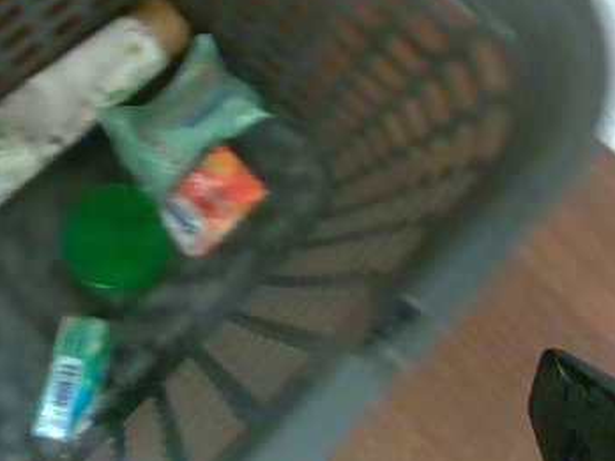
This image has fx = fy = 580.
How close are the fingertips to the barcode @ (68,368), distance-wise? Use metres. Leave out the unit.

0.297

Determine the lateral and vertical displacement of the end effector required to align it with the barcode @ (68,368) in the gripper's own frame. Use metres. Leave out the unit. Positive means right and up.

[-0.115, -0.189]

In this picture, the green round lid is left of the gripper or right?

left

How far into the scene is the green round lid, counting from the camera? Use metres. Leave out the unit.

0.352

